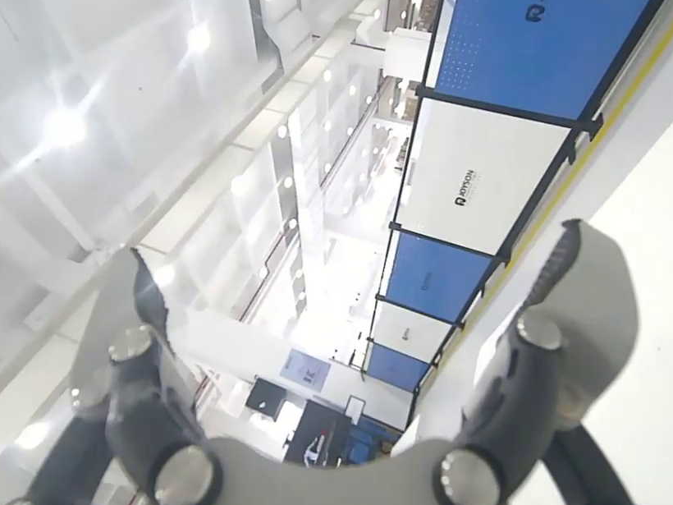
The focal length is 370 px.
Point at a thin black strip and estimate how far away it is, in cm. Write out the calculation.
Location: (463, 101)
Edge pixels: (417, 90), (590, 128)
Size in pixels = √((590 - 417)² + (128 - 90)²) = 177 px
Actual size ≈ 111.4 cm
Distance from the camera = focal length × actual size / size in pixels = 370 × 111.4 / 177 = 232.9 cm
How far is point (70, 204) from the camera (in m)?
3.33
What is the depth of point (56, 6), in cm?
276.6
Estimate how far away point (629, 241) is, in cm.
39.8
